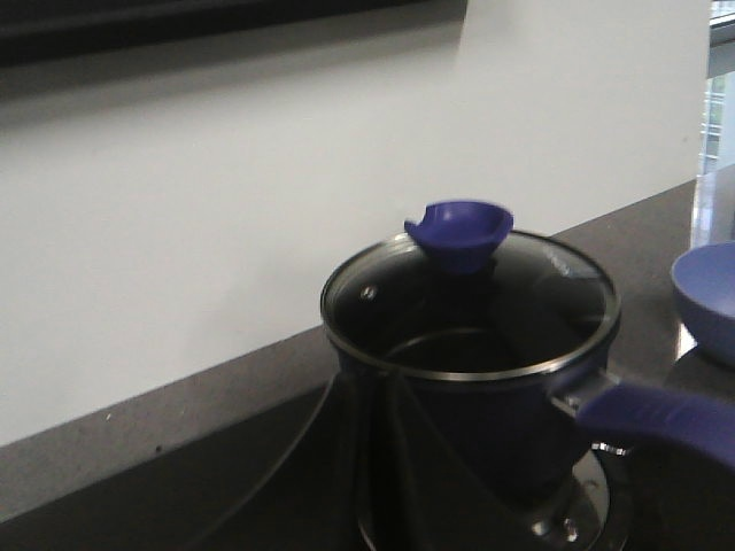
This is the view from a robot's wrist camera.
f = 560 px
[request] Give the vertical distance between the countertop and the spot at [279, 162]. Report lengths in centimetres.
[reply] It's 18.4 cm up.
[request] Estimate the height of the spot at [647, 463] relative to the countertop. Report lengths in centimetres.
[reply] It's 0.0 cm up.
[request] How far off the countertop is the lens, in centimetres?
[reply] The camera is at 32.5 cm.
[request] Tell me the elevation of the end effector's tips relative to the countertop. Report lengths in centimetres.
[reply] I'd estimate 24.4 cm.
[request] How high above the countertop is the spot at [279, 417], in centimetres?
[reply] Its height is 0.0 cm.
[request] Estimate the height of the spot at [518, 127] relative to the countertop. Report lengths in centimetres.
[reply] Its height is 15.0 cm.
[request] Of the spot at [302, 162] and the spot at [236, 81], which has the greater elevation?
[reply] The spot at [236, 81] is higher.
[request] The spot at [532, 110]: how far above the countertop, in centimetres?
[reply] Its height is 16.4 cm.
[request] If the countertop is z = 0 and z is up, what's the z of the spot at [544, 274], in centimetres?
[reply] Its height is 14.6 cm.
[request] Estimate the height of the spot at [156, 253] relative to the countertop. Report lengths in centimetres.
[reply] Its height is 13.6 cm.
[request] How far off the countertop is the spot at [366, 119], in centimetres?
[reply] It's 20.2 cm up.
